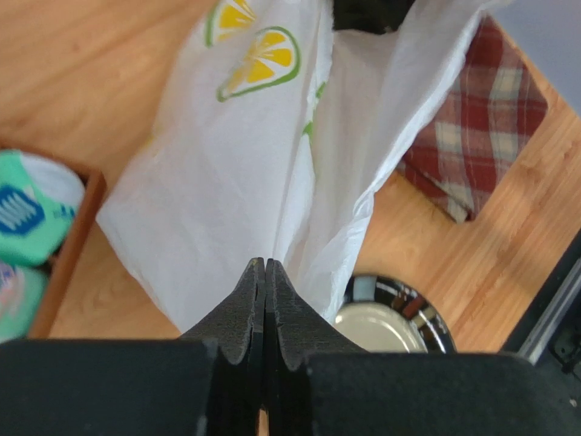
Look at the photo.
Of the spot at pixel column 19, row 302 and the spot at pixel column 562, row 251, nearest the camera position is the spot at pixel column 19, row 302.
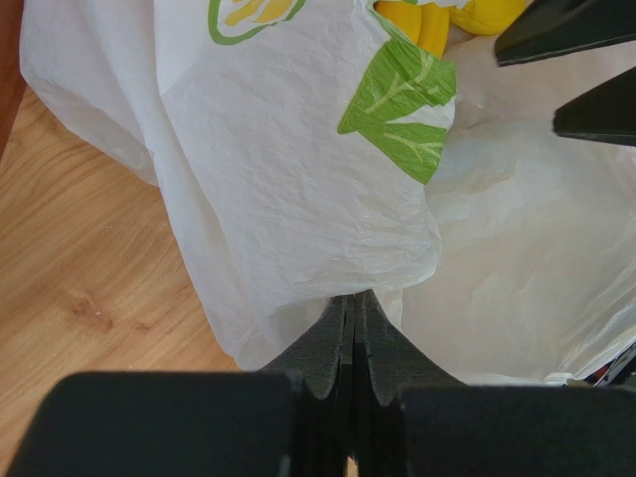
Of the spot at pixel column 136, row 357 and the spot at pixel column 422, row 452, nearest the camera position is the spot at pixel column 422, row 452.
